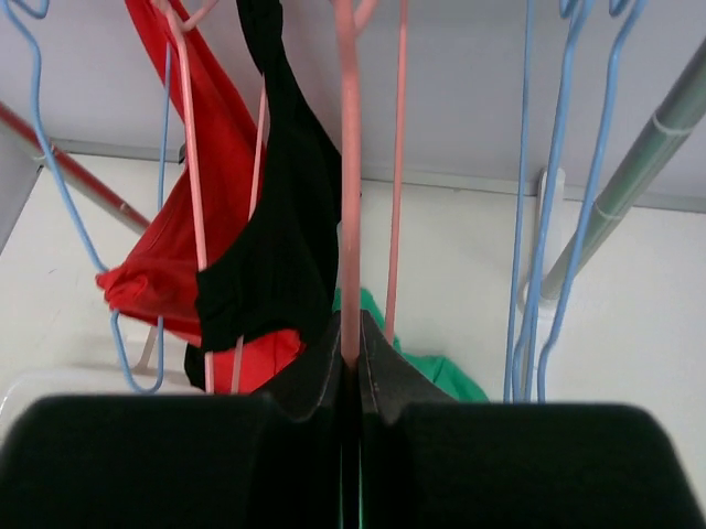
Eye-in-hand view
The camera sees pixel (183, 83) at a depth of 36.3 cm.
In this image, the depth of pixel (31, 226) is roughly 70.0 cm.
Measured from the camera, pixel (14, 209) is 73.2 cm away.
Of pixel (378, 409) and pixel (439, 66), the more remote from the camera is pixel (439, 66).
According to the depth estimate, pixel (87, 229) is 68.2 cm from the camera.
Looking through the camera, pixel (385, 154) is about 61.8 cm away.
